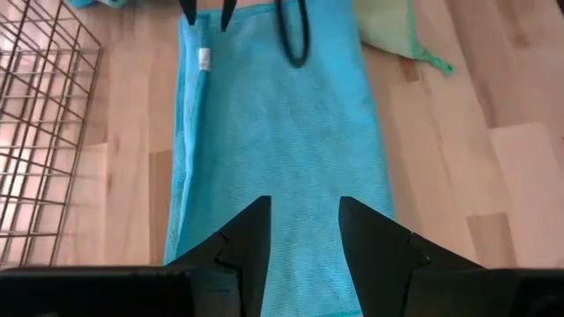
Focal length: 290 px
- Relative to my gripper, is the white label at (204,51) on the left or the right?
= left
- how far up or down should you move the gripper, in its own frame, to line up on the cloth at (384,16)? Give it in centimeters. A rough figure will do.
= 9 up
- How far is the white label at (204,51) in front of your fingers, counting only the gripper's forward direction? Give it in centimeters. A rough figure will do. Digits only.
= 19
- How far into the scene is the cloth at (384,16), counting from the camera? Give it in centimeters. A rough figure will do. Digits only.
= 28
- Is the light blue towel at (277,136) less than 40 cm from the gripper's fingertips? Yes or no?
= yes
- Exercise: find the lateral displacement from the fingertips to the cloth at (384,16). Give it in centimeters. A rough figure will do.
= 9 to the right
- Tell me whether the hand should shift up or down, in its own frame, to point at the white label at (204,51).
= up
